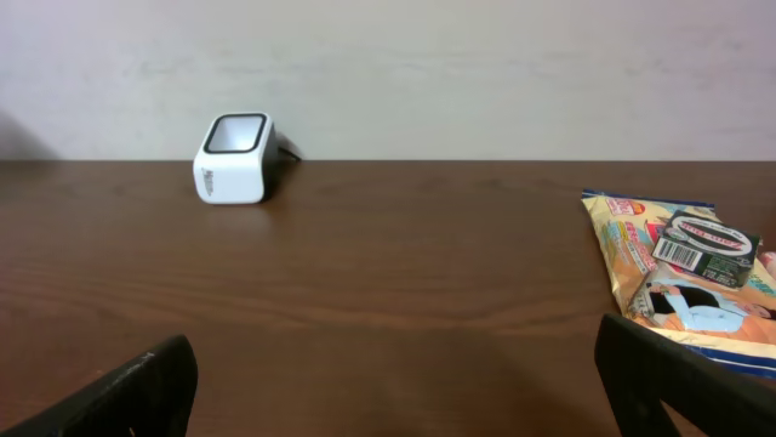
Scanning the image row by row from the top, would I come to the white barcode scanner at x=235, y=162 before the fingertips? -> Yes
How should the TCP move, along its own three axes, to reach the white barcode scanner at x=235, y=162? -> Left by 7.3 inches, down by 2.7 inches, forward by 15.6 inches
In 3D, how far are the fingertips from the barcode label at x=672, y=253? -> Around 13.0 inches
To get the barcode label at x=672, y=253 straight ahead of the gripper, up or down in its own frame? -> Down
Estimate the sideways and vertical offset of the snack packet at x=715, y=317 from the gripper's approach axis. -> Right by 9.3 inches, down by 4.3 inches
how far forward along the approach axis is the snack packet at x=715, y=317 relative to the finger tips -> Around 6.0 inches
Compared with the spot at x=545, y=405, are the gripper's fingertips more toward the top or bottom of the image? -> Top
